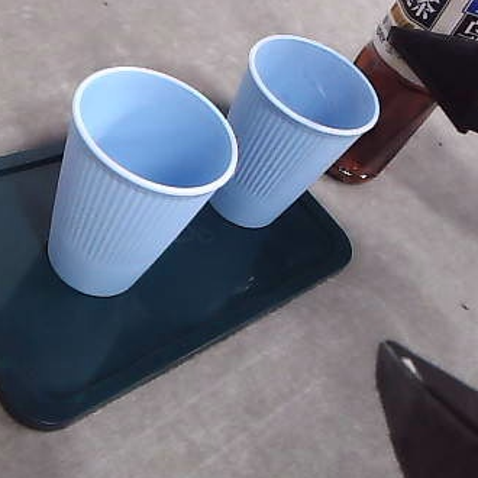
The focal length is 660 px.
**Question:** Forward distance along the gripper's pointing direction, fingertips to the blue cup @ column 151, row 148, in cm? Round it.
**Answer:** Approximately 25 centimeters.

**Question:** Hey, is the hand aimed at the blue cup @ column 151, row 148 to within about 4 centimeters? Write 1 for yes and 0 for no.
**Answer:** 1

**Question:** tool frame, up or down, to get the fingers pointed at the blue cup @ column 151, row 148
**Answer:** Down.

